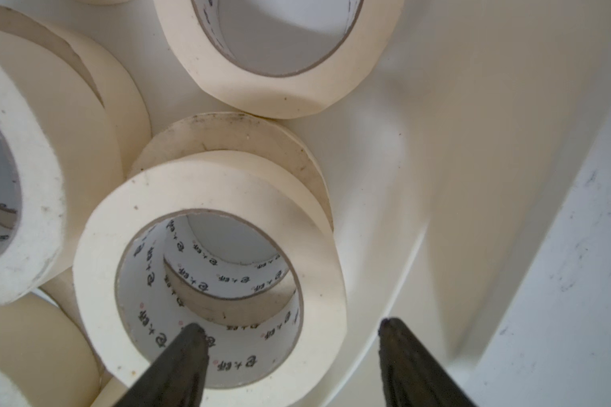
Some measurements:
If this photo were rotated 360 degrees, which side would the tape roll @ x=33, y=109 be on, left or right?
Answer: left
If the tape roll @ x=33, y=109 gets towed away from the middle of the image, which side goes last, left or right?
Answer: right
